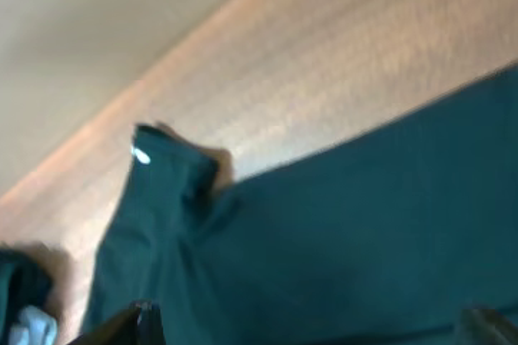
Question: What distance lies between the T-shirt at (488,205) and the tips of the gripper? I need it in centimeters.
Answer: 26.3

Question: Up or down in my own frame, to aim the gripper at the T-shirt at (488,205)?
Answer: down

